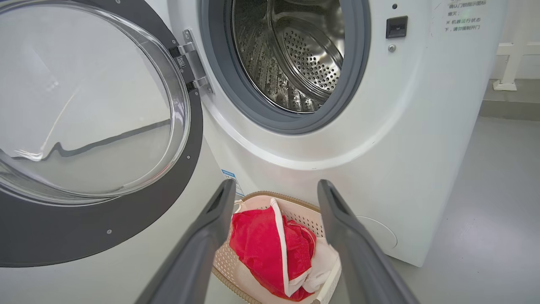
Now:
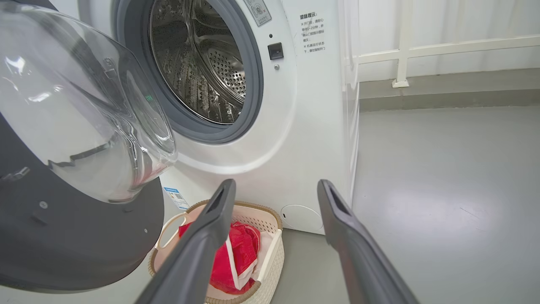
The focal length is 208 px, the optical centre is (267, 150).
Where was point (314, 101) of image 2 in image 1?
[439, 97]
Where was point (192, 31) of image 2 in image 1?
[271, 7]
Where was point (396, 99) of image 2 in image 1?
[498, 105]
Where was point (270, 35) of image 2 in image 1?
[393, 6]
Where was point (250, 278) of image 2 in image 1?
[301, 287]
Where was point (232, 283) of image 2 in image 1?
[282, 288]
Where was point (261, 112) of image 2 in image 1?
[355, 101]
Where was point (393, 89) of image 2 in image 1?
[495, 92]
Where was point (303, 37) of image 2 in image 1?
[448, 10]
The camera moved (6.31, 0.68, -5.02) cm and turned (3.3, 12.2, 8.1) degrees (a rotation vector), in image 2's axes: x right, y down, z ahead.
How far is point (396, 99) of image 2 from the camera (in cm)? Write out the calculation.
Same point in image 1: (498, 105)
Lens distortion: too large to triangulate
Estimated depth ≈ 98.8 cm
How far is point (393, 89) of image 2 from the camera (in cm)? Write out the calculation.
Same point in image 1: (495, 92)
Lens distortion: too large to triangulate
Estimated depth ≈ 102.4 cm
